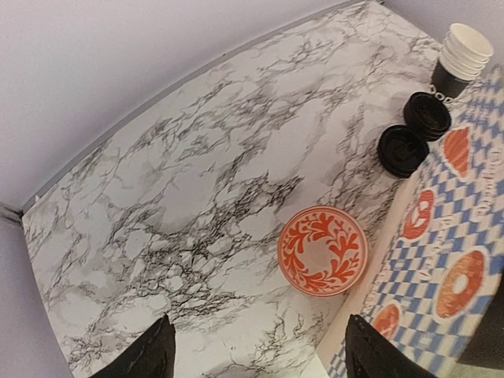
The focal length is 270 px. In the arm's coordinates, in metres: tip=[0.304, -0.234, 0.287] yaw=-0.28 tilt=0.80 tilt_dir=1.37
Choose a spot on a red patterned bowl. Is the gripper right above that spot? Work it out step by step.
Red patterned bowl: pixel (323, 244)
Going straight down, the gripper lands at: (278, 303)
Offset right in the image: about 0.066 m
Offset up in the image: about 0.080 m
Image right, in the arm's axes = (cos(yaw), sin(yaw)) = (cos(-0.28), sin(-0.28)) = (0.961, -0.276)
Image up, in the arm's axes = (-sin(yaw), cos(yaw)) = (0.276, 0.961)
Move = offset right * image right + offset up * image up = 0.066 * (0.961, -0.276) + 0.080 * (0.276, 0.961) = (0.086, 0.059) m
Target = tip + move = (0.304, -0.234) + (0.086, 0.059) = (0.390, -0.175) m
Length of the move = sqrt(0.086^2 + 0.059^2) = 0.104 m
Lined up (within 0.02 m)? 0.104 >= 0.02, so no
